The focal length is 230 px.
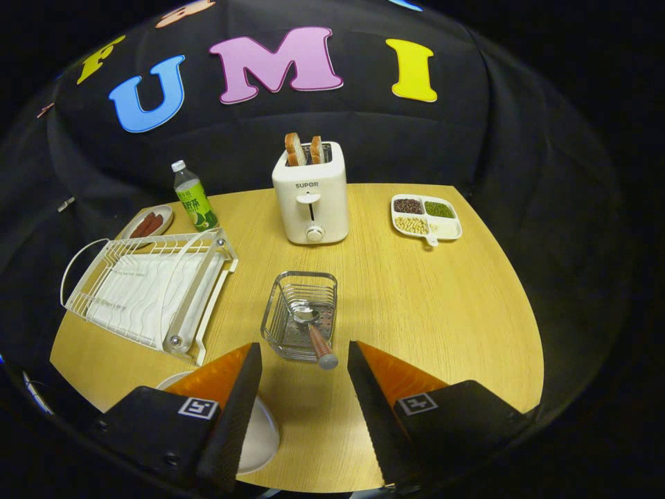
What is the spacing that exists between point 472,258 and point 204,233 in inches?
19.32

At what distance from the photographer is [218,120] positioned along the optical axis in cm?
50.3

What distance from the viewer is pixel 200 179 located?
63.9cm

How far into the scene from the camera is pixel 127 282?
36.1cm

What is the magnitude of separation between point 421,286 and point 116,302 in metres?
0.623

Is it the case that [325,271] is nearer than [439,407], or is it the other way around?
[439,407]

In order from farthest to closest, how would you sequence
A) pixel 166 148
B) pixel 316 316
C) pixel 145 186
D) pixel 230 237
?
pixel 145 186, pixel 166 148, pixel 230 237, pixel 316 316

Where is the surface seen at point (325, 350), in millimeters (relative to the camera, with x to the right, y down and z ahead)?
(-4, 92, 166)

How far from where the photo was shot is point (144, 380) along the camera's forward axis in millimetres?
206

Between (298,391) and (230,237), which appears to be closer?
(298,391)

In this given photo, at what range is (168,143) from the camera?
0.518 metres

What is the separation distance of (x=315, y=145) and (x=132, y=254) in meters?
0.551

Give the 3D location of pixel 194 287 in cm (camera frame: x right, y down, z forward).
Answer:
(-19.3, 6.0, 27.3)

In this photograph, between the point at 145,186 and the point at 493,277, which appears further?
the point at 145,186

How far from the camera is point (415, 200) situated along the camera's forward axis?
51.2 cm

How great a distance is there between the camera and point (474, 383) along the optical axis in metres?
0.069

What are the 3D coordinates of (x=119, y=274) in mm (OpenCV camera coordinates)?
(-534, 65, 381)

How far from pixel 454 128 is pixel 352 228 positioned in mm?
562

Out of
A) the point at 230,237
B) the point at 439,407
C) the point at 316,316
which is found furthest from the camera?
the point at 230,237

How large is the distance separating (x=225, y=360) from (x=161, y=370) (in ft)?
0.900

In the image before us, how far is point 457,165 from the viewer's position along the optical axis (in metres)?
0.675

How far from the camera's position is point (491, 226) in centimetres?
71.5

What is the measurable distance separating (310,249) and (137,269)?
1.386 feet
